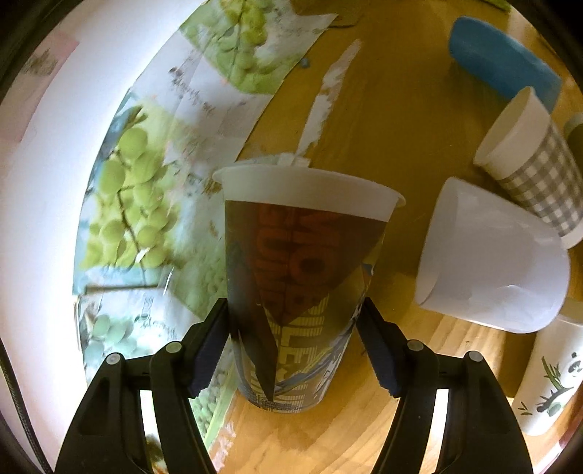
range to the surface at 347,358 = 134 mm
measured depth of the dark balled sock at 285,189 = can't see any dark balled sock
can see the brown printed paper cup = yes
